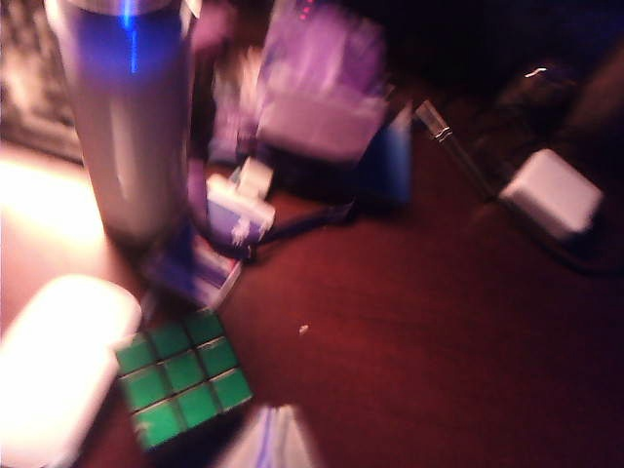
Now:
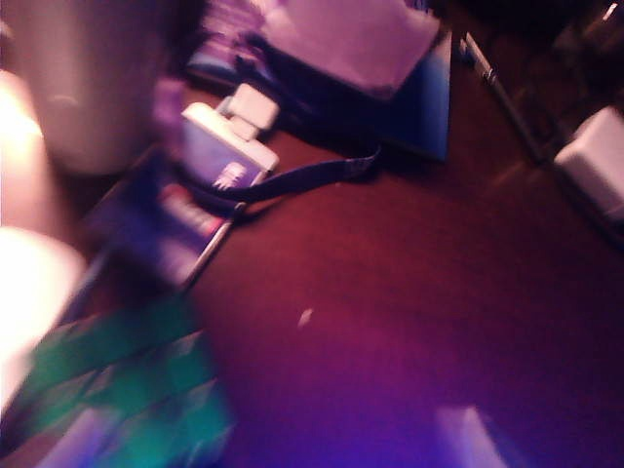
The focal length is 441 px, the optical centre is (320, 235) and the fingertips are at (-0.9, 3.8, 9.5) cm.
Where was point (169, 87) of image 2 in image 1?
[195, 165]
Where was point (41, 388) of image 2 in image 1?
[119, 374]
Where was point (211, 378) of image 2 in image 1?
[238, 366]
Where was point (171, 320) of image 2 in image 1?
[206, 327]
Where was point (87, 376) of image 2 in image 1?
[150, 367]
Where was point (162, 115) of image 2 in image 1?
[190, 187]
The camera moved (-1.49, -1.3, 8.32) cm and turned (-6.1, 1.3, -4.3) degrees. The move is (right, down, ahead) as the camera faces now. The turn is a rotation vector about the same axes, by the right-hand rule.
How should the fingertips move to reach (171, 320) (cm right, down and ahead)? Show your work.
Same point in image 1: (206, 327)
Lens distortion: small
Corrected for the turn = (206, 327) rotated by (6.1, -1.3, 4.3) degrees = (192, 270)
Disparity in y = 270 − 320 = -50 px
Pixels from centre = 270 − 235 = 35 px
Depth = (focal length × move down − pixels from centre × move ahead) / disparity = (441 × (-1.3) − 35 × 8.32) / (-50) = (-573.3 − 291.2) / (-50) = -864.5 / (-50) = 17.3 cm
Right of the camera = (x − centre x) × depth / focal length = (171 − 320) × 17.3 / 441 = -5.8 cm
Down from the camera = (y − centre y) × depth / focal length = (320 − 235) × 17.3 / 441 = 3.3 cm
From the fingertips = (right, down, depth) − fingertips = (-5.8, 3.3, 17.3) − (-0.9, 3.8, 9.5) = (-4.9, -0.5, 7.8) cm
Between the fingers? no
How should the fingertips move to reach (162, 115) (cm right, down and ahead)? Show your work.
Same point in image 1: (190, 187)
Lens distortion: small
Corrected for the turn = (190, 187) rotated by (6.1, -1.3, 4.3) degrees = (182, 128)
Disparity in x = 182 − 162 = 20 px
Pixels from centre = 182 − 320 = -138 px
Depth = (focal length × move right − pixels from centre × move ahead) / disparity = (441 × (-1.49) − (-138) × 8.32) / 20 = (-657.09 − (-1148.16)) / 20 = 491.07 / 20 = 24.6 cm
Right of the camera = (x − centre x) × depth / focal length = (162 − 320) × 24.6 / 441 = -8.8 cm
Down from the camera = (y − centre y) × depth / focal length = (115 − 235) × 24.6 / 441 = -6.7 cm
From the fingertips = (right, down, depth) − fingertips = (-8.8, -6.7, 24.6) − (-0.9, 3.8, 9.5) = (-7.9, -10.5, 15.1) cm
Between the fingers? no
